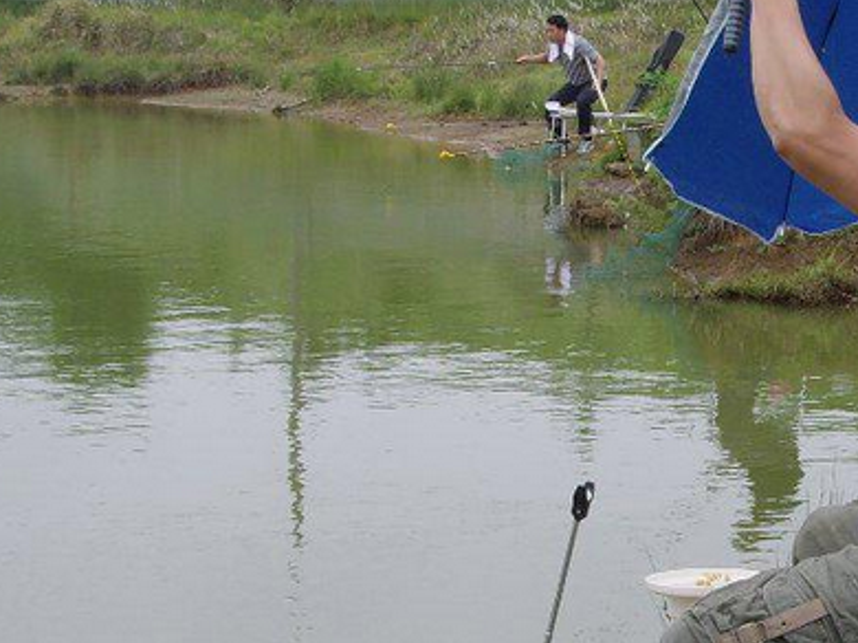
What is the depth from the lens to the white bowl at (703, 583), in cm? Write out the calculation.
Edge pixels: (664, 618), (757, 569)
True size across the view ≈ 24.0 cm
Apparent size = sqrt((757 - 664)^2 + (618 - 569)^2) = 105 px
Focal length ≈ 1920 px
Distance from the camera = focal length * true size / apparent size = 1920 * 24.0 / 105 = 438.9 cm
